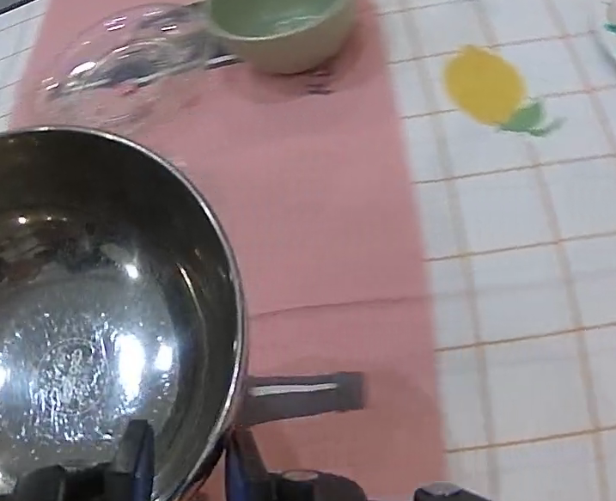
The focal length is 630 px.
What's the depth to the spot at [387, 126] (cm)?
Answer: It's roughly 37.8 cm from the lens.
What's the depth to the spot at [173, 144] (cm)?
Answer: It's roughly 41.3 cm from the lens.
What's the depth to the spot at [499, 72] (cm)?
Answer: It's roughly 38.0 cm from the lens.
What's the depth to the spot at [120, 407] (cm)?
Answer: It's roughly 16.9 cm from the lens.
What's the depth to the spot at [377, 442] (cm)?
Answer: It's roughly 28.6 cm from the lens.
